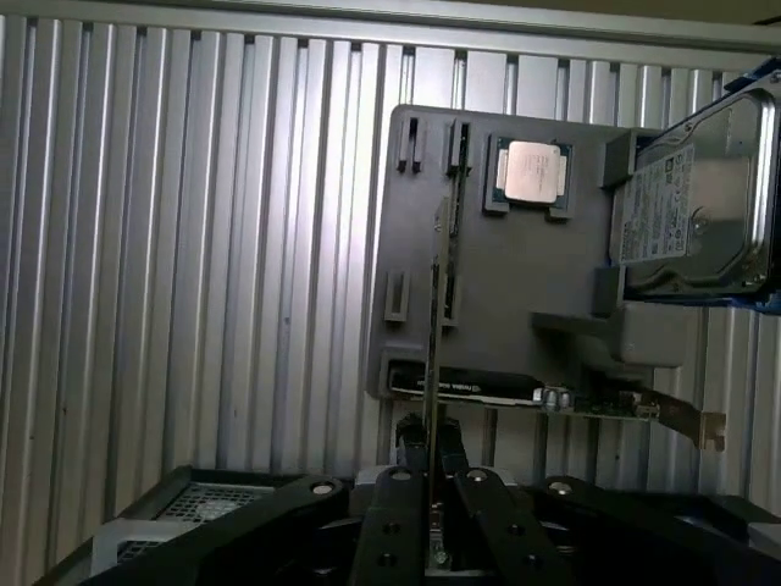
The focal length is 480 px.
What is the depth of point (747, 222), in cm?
21.4
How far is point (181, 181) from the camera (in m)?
0.35
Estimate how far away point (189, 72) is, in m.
0.36
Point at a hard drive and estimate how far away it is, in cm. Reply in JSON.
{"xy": [692, 231], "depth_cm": 25.1}
